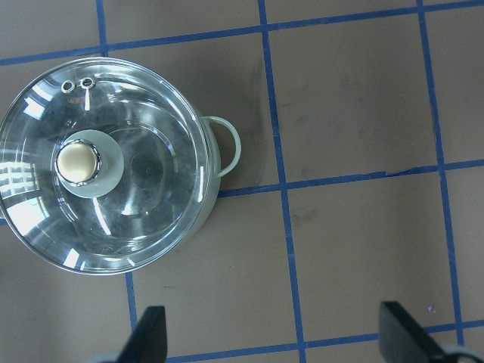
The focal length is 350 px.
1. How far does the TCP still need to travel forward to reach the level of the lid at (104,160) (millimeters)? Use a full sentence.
The approach depth from the fingertips to the lid at (104,160) is about 189 millimetres.
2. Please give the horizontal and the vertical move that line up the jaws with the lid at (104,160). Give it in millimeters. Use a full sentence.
In the plane perpendicular to the gripper's axis, the tool must move to align with the lid at (104,160) by 149 millimetres left and 62 millimetres up.
